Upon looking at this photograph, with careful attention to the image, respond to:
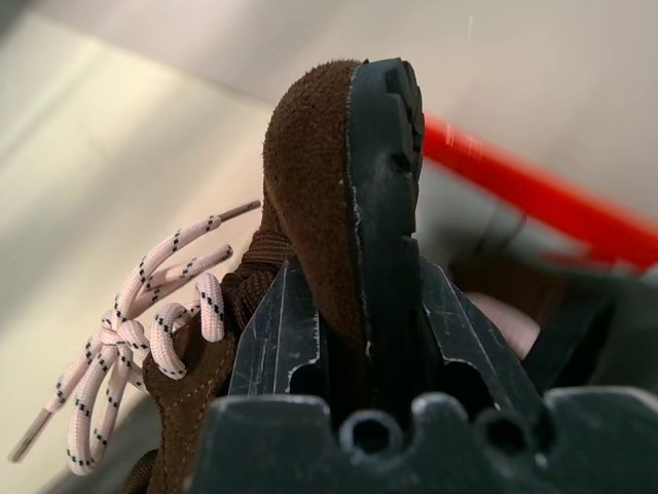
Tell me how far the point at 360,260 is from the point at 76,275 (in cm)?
21.8

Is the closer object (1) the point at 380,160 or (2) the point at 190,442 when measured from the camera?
(1) the point at 380,160

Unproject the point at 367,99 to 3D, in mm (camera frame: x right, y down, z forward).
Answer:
(7, -25, 69)

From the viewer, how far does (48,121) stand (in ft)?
0.91

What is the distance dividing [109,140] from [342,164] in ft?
0.82

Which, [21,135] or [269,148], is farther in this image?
[21,135]

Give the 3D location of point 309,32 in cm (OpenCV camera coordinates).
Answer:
(-1.0, -14.4, 27.3)

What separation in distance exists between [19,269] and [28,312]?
0.03 meters

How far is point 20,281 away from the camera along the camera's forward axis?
0.23 meters

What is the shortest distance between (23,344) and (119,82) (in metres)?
0.18

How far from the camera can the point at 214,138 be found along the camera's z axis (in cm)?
25.1

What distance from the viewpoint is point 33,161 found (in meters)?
0.26

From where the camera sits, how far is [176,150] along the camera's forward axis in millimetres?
252

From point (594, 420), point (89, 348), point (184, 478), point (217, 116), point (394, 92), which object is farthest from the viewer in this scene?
point (217, 116)

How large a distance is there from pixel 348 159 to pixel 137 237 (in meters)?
0.20

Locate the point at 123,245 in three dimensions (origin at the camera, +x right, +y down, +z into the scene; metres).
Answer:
(-0.114, 0.000, 0.231)

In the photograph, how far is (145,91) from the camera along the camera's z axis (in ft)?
0.90

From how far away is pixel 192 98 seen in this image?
10.50 inches

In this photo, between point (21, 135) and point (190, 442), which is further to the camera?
point (21, 135)

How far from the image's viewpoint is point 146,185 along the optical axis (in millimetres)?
245

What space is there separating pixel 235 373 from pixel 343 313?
0.063ft

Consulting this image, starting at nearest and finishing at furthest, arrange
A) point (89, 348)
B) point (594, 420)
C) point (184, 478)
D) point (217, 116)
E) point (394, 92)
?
point (594, 420) → point (394, 92) → point (184, 478) → point (89, 348) → point (217, 116)

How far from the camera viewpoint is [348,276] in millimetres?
66
